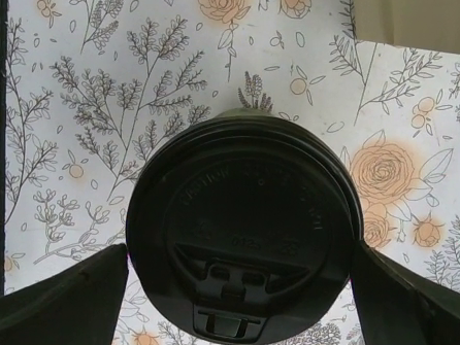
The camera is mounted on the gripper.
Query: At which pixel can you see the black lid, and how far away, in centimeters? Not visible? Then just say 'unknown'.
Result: 241,227, 14 cm
